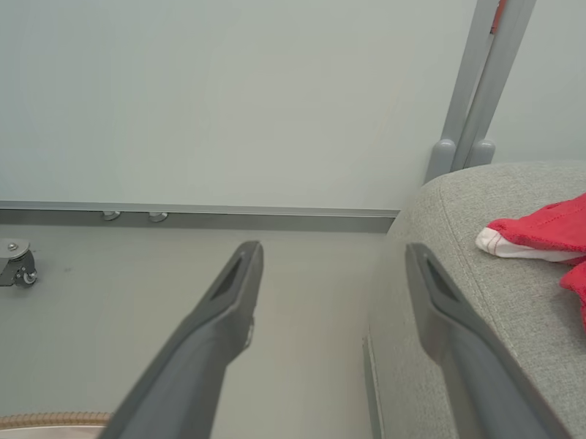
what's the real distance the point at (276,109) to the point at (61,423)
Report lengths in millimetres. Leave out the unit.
486
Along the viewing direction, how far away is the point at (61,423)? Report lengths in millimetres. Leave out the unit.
358
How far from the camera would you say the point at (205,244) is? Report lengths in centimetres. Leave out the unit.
75.2
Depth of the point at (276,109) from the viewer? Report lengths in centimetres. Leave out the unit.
58.9
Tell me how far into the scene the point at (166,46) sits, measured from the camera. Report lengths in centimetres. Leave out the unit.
53.6
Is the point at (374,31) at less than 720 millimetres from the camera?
yes
